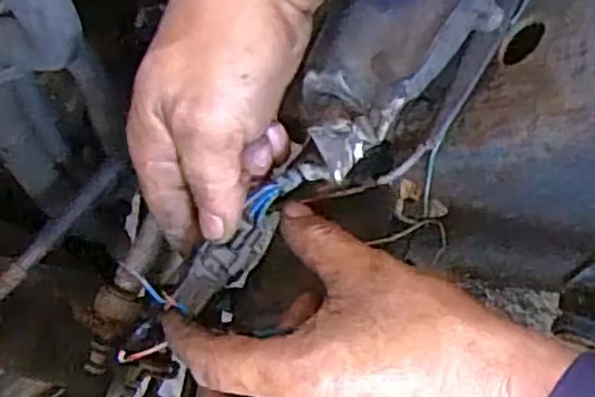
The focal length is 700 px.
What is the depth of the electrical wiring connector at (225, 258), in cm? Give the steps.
Edges: (173, 300), (278, 213)
Physical size ≈ 6.4 cm
Apparent size = sqrt((278 - 173)^2 + (300 - 213)^2) = 136 px
Distance = focal length * physical size / apparent size = 700 * 6.4 / 136 = 32.9 cm
